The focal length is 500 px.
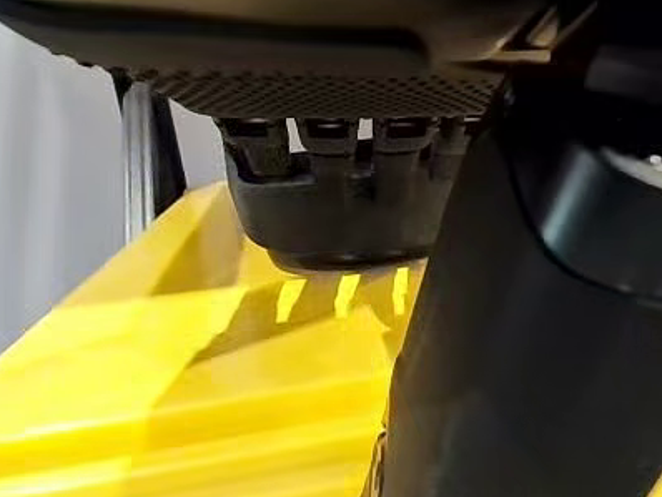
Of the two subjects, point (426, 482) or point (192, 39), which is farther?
point (426, 482)

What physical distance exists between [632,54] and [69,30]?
0.217 ft

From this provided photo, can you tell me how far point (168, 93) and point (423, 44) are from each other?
43mm

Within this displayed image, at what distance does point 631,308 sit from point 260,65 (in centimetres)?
5.9

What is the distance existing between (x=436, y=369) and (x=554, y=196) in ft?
0.112

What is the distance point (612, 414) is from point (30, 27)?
9.0cm

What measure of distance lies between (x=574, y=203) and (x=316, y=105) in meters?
0.046

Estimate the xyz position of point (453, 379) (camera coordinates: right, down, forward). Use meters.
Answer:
(0.019, 0.021, 0.080)

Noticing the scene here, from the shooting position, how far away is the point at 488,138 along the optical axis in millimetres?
69

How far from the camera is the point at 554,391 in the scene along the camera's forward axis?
0.073 meters

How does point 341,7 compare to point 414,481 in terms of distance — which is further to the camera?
point 414,481

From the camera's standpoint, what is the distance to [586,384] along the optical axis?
0.071 m

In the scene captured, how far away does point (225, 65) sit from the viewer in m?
0.070

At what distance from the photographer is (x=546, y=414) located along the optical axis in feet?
0.246

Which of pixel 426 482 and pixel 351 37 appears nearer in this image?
pixel 351 37

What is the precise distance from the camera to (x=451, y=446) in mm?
82

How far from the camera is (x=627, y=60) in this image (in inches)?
2.30

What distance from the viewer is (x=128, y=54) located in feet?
0.214

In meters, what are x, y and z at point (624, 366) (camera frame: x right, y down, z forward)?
(0.040, 0.016, 0.068)

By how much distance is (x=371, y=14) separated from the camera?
0.186 ft

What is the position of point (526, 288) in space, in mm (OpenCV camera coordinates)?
(27, 6, 70)
